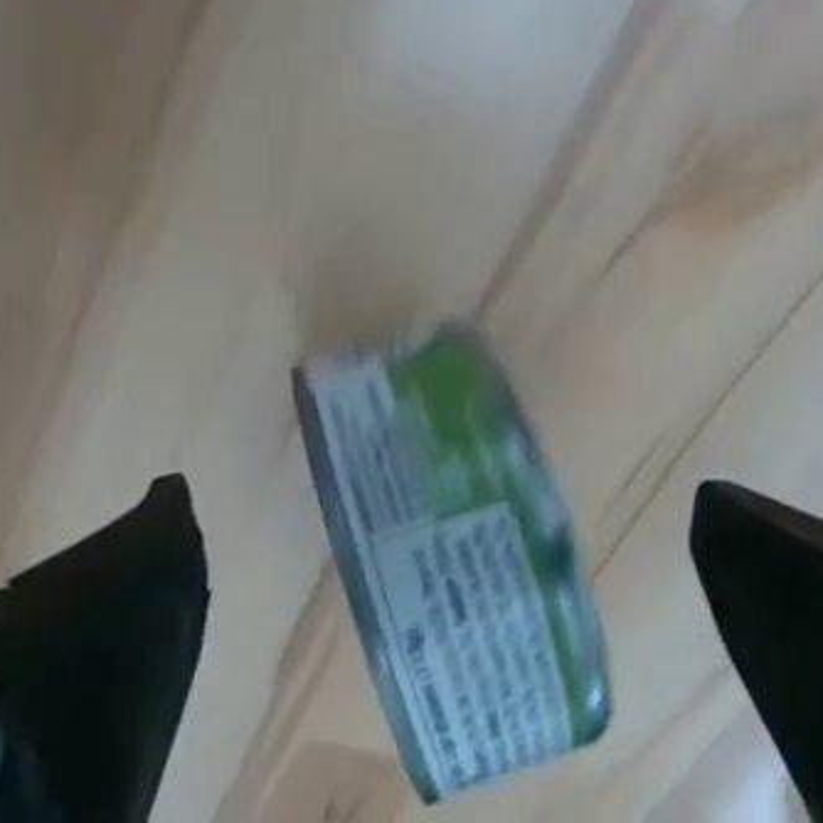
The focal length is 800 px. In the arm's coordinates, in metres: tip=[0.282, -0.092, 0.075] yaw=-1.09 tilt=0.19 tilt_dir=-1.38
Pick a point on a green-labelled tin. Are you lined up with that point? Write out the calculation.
Green-labelled tin: at (457, 550)
Where the gripper would land: (464, 518)
Offset right in the image ≈ -0.001 m
Offset up in the image ≈ -0.003 m
Image right, in the arm's axes = (cos(yaw), sin(yaw)) = (cos(-1.09), sin(-1.09)) = (0.462, -0.887)
Image up, in the arm's axes = (-sin(yaw), cos(yaw)) = (0.887, 0.462)
Move = offset right · image right + offset up · image up = -0.001 · (0.462, -0.887) + (-0.003) · (0.887, 0.462) = (-0.003, 0.000) m
Target = tip + move = (0.282, -0.092) + (-0.003, 0.000) = (0.279, -0.092) m
Distance to move = √((-0.003)² + 0.000²) = 0.003 m
Lined up (within 0.02 m)? 0.003 < 0.02, so yes
